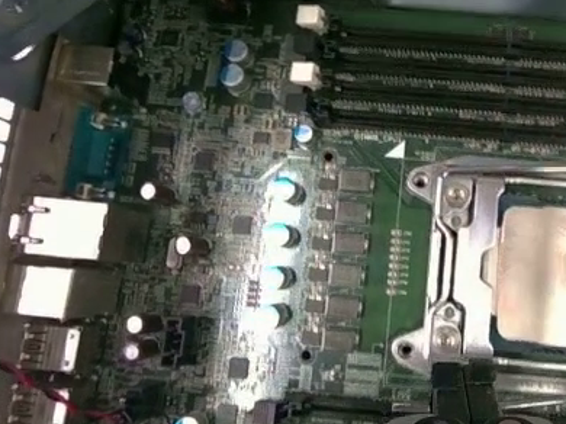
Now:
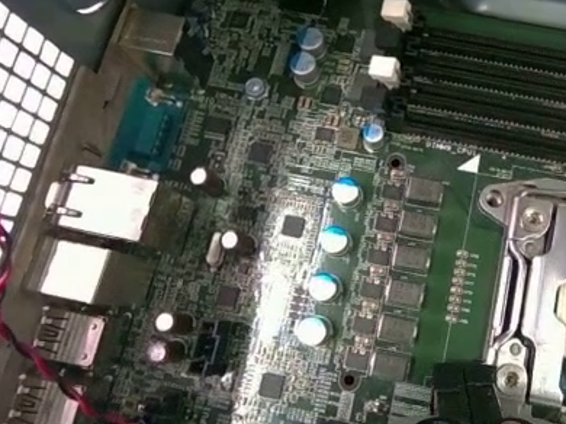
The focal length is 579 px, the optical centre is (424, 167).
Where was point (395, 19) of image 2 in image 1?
[310, 25]
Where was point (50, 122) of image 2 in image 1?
[1, 163]
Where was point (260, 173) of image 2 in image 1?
[206, 180]
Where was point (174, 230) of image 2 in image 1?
[134, 241]
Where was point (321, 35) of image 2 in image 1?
[246, 46]
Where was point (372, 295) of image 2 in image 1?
[319, 279]
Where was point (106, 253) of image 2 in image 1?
[71, 272]
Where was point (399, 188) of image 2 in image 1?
[334, 179]
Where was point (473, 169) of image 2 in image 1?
[400, 154]
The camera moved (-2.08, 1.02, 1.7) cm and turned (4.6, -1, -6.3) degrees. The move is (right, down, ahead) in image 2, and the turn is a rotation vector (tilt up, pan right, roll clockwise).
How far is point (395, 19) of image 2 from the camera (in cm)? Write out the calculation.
In image 1: (310, 25)
Lens distortion: small
Corrected for the turn = (310, 25) rotated by (-4.6, 1, 6.3) degrees = (336, 63)
Parallax in x = 336 − 395 = -59 px
Pixels from centre = 336 − 424 = -88 px
Depth = (focal length × move right − pixels from centre × move ahead) ÷ parallax = (579 × (-2.08) − (-88) × 1.7) ÷ (-59) = (-1204.32 − (-149.6)) ÷ (-59) = -1054.72 ÷ (-59) = 17.9 cm
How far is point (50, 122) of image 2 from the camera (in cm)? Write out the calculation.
In image 1: (1, 163)
Lens distortion: too large to triangulate
Estimated depth ≈ 14.4 cm
